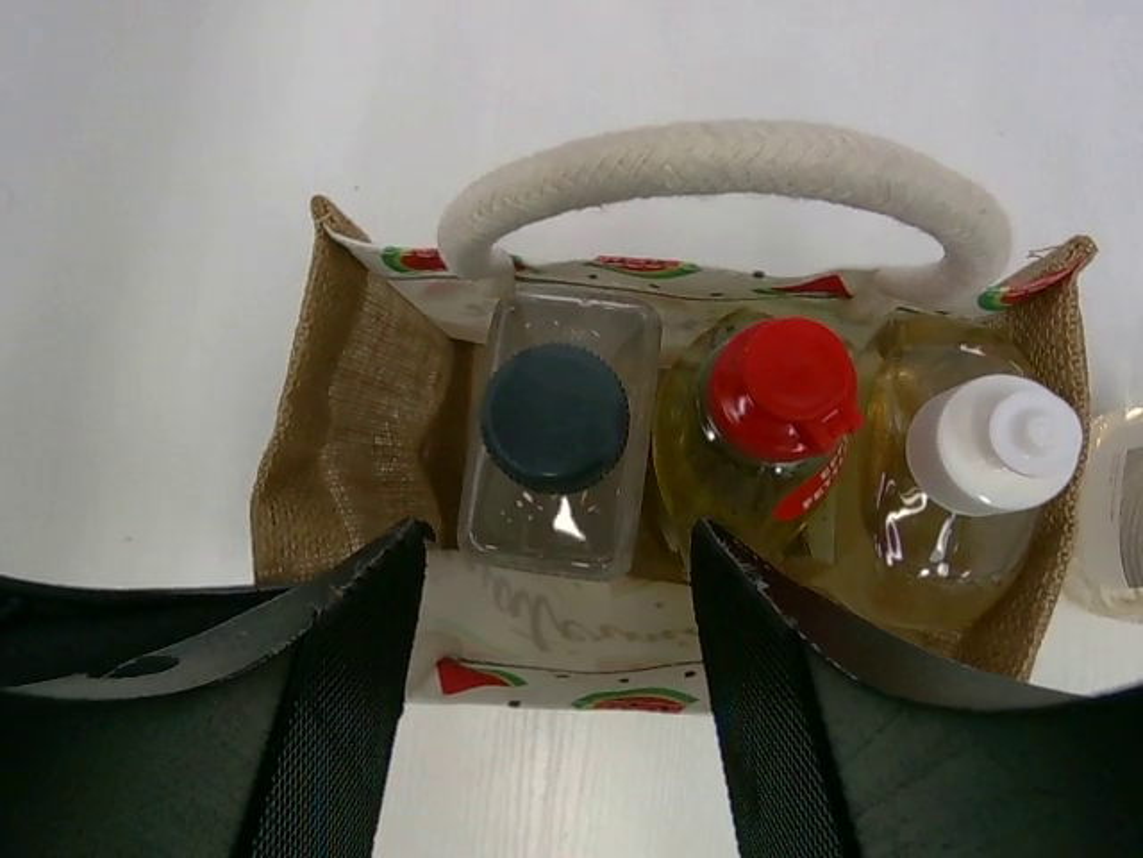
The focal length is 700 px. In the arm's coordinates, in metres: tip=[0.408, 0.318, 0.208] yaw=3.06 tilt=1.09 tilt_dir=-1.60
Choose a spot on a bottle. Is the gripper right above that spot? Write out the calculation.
Bottle: pixel (561, 428)
Spot straight below the gripper: (565, 539)
Offset right in the image ≈ 0.001 m
Offset up in the image ≈ 0.024 m
Image right, in the arm's axes = (cos(yaw), sin(yaw)) = (cos(3.06), sin(3.06)) = (-0.997, 0.082)
Image up, in the arm's axes = (-sin(yaw), cos(yaw)) = (-0.082, -0.997)
Move = offset right * image right + offset up * image up = 0.001 * (-0.997, 0.082) + 0.024 * (-0.082, -0.997) = (-0.003, -0.024) m
Goal = tip + move = (0.408, 0.318) + (-0.003, -0.024) = (0.405, 0.294) m
Length of the move = sqrt((-0.003)^2 + (-0.024)^2) = 0.024 m
Lined up (within 0.02 m)? 0.024 >= 0.02, so no
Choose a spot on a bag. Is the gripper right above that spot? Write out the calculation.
Bag: pixel (363, 456)
Spot straight below the gripper: (565, 539)
Offset right in the image ≈ -0.079 m
Offset up in the image ≈ 0.035 m
Image right, in the arm's axes = (cos(yaw), sin(yaw)) = (cos(3.06), sin(3.06)) = (-0.997, 0.082)
Image up, in the arm's axes = (-sin(yaw), cos(yaw)) = (-0.082, -0.997)
Move = offset right * image right + offset up * image up = -0.079 * (-0.997, 0.082) + 0.035 * (-0.082, -0.997) = (0.076, -0.041) m
Goal = tip + move = (0.408, 0.318) + (0.076, -0.041) = (0.484, 0.277) m
Length of the move = sqrt(0.076^2 + (-0.041)^2) = 0.086 m
Lined up (within 0.02 m)? 0.086 >= 0.02, so no
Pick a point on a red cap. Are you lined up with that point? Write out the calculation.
Red cap: pixel (783, 376)
Spot straight below the gripper: (565, 539)
Offset right in the image ≈ 0.046 m
Offset up in the image ≈ 0.028 m
Image right, in the arm's axes = (cos(yaw), sin(yaw)) = (cos(3.06), sin(3.06)) = (-0.997, 0.082)
Image up, in the arm's axes = (-sin(yaw), cos(yaw)) = (-0.082, -0.997)
Move = offset right * image right + offset up * image up = 0.046 * (-0.997, 0.082) + 0.028 * (-0.082, -0.997) = (-0.048, -0.024) m
Goal = tip + move = (0.408, 0.318) + (-0.048, -0.024) = (0.360, 0.294) m
Length of the move = sqrt((-0.048)^2 + (-0.024)^2) = 0.054 m
Lined up (within 0.02 m)? 0.054 >= 0.02, so no
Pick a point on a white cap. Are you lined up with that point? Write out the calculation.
White cap: pixel (993, 445)
Spot straight below the gripper: (565, 539)
Offset right in the image ≈ 0.093 m
Offset up in the image ≈ 0.018 m
Image right, in the arm's axes = (cos(yaw), sin(yaw)) = (cos(3.06), sin(3.06)) = (-0.997, 0.082)
Image up, in the arm's axes = (-sin(yaw), cos(yaw)) = (-0.082, -0.997)
Move = offset right * image right + offset up * image up = 0.093 * (-0.997, 0.082) + 0.018 * (-0.082, -0.997) = (-0.094, -0.010) m
Goal = tip + move = (0.408, 0.318) + (-0.094, -0.010) = (0.314, 0.308) m
Length of the move = sqrt((-0.094)^2 + (-0.010)^2) = 0.095 m
Lined up (within 0.02 m)? 0.095 >= 0.02, so no
